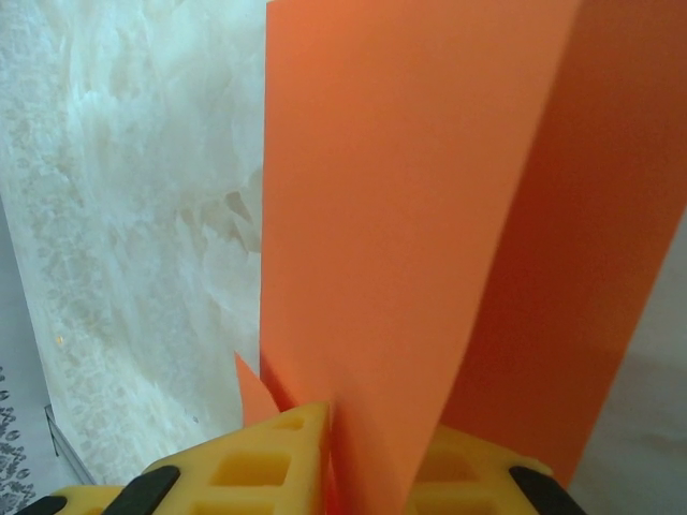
From the camera's viewpoint, the closer of the spot at pixel [31, 270] and the spot at pixel [572, 438] is the spot at pixel [572, 438].
The image puts the spot at pixel [227, 489] at a depth of 2 in.
Measured point to point, the spot at pixel [288, 21] and the spot at pixel [130, 381] are 10 in apart.
The depth of the spot at pixel [49, 190] exceeds that of the spot at pixel [288, 21] by 8 in.
A string stretched from the spot at pixel [227, 489] to the spot at pixel [380, 178] would measure 3 in.
Along the camera's viewing axis, the spot at pixel [380, 178] is 4 in out.
The vector from the spot at pixel [49, 190] to the spot at pixel [31, 270] has a length of 7 in.
The spot at pixel [130, 381] sits 10 in from the camera.
